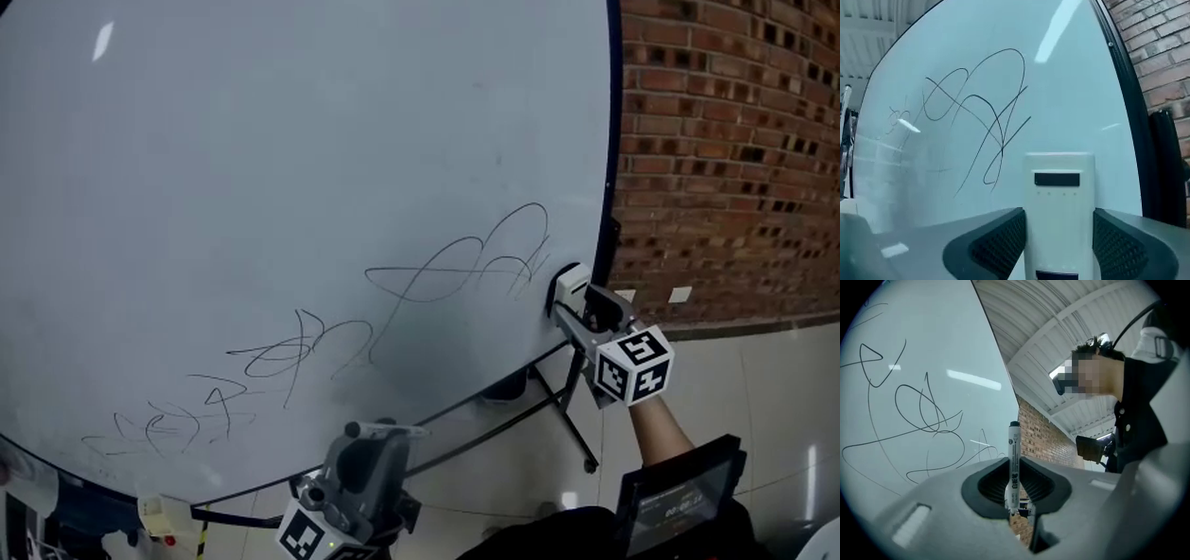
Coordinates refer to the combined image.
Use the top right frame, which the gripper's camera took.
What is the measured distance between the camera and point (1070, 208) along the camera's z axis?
0.277ft

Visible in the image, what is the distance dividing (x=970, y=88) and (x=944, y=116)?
5.6 cm

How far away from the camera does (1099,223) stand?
0.068m

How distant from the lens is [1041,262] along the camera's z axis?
0.083 m

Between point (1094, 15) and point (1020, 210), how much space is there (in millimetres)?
236

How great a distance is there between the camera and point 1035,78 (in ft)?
0.503

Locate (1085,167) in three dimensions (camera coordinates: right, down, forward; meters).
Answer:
(0.046, 0.019, 0.086)

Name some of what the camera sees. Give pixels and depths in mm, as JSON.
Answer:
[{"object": "white eraser", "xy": [1059, 217], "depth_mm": 86}]

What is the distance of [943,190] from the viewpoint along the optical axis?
19.2 centimetres

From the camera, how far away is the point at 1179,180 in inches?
2.48

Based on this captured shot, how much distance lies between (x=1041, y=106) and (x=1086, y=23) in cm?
12.7

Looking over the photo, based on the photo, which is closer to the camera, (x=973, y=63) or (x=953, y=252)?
(x=953, y=252)

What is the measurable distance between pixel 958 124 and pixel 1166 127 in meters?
0.231

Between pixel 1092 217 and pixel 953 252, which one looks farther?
pixel 1092 217

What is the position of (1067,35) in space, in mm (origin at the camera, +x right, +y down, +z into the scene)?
(56, -130, 146)

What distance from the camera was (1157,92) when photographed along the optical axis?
300 mm

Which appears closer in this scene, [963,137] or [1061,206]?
[1061,206]

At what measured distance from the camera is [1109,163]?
0.103 meters
